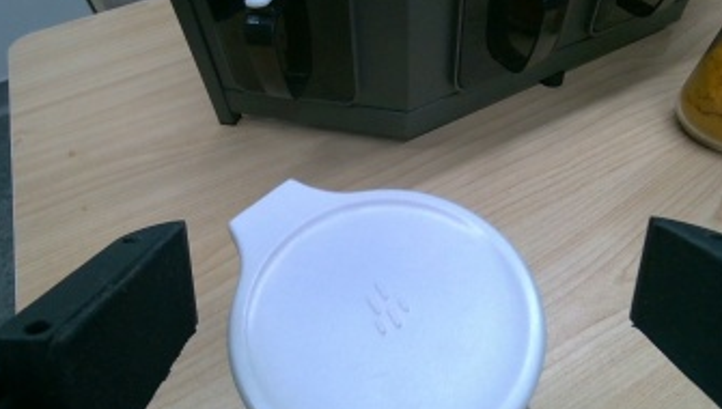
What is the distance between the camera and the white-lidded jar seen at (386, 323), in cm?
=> 8.4 cm
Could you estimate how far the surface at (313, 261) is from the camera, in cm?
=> 9.4 cm
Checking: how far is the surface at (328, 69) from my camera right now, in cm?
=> 27.0 cm
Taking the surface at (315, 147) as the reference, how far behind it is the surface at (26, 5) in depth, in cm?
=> 99.4 cm
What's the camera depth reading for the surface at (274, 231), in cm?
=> 10.0 cm
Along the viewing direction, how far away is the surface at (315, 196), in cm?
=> 10.5 cm
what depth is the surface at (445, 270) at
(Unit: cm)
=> 9.1 cm
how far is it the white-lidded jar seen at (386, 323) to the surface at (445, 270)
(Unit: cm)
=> 1.6 cm
